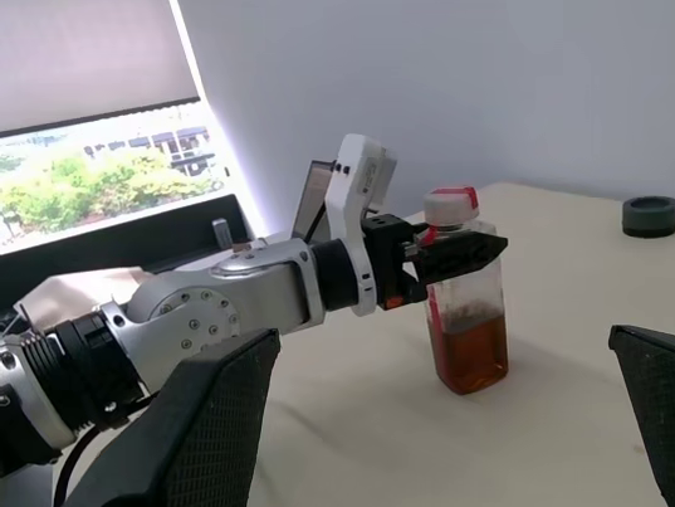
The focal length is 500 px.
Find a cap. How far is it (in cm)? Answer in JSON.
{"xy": [448, 205], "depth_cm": 35.0}
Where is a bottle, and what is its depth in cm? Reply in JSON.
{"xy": [465, 306], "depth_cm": 36.7}
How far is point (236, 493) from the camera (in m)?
0.078
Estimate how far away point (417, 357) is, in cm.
45.6
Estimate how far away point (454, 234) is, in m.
0.341
